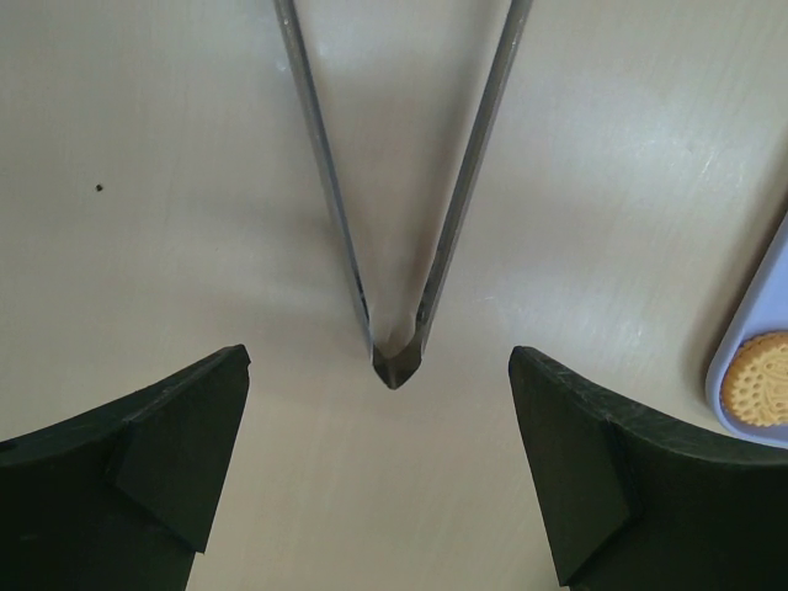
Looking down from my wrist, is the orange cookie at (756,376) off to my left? No
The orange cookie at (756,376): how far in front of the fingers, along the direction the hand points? Around 28 mm
